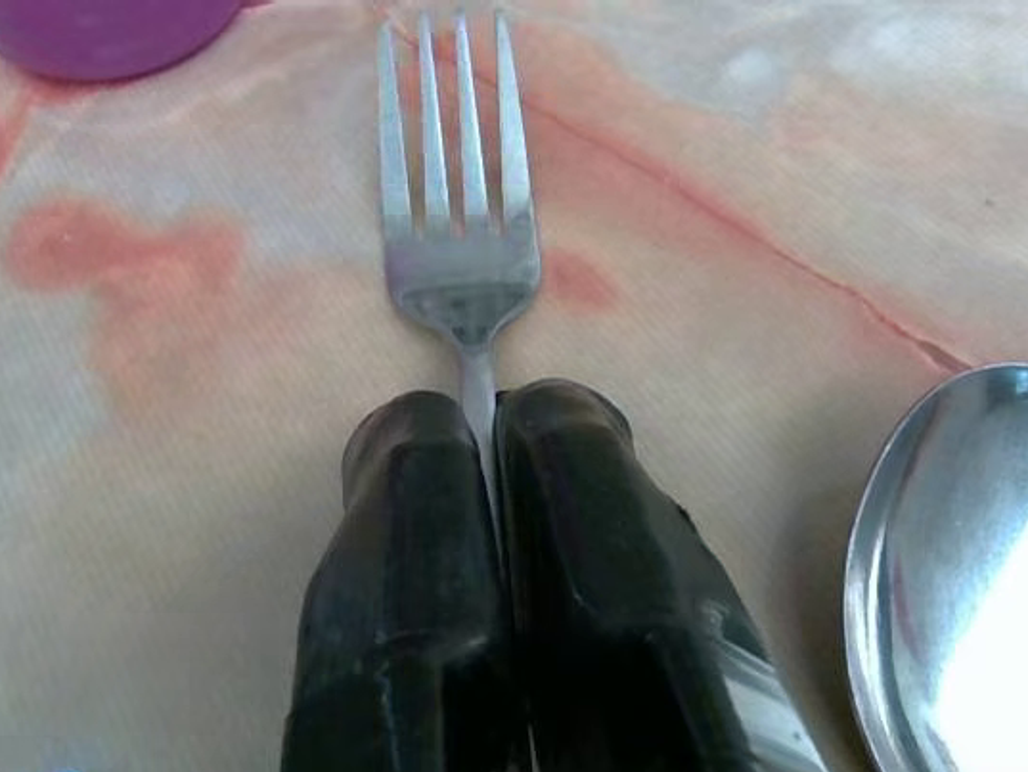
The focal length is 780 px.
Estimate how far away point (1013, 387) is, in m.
0.104
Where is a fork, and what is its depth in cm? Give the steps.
Location: (462, 278)
Edges: (385, 277), (538, 268)
Size in the image = sqrt((538 - 385)^2 + (277 - 268)^2) = 153 px
Real size ≈ 2.5 cm
Depth = focal length * real size / size in the image = 780 * 2.5 / 153 = 12.7 cm
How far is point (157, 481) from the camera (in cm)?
10.6
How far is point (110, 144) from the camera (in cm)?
13.7
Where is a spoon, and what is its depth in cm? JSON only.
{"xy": [946, 554], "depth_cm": 9.7}
